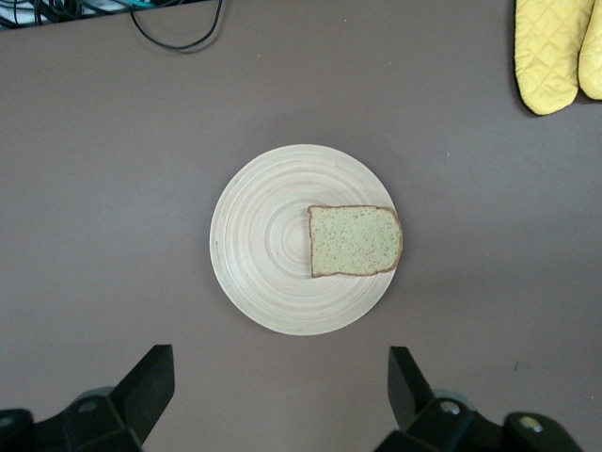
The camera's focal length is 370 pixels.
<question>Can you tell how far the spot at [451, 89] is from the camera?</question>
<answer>604 mm</answer>
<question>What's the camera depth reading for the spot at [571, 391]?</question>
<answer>618 mm</answer>
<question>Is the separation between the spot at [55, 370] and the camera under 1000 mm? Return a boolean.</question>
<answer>true</answer>
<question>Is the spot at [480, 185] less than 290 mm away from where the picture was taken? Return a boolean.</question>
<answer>false</answer>
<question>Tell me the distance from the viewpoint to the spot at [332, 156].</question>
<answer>577 mm</answer>
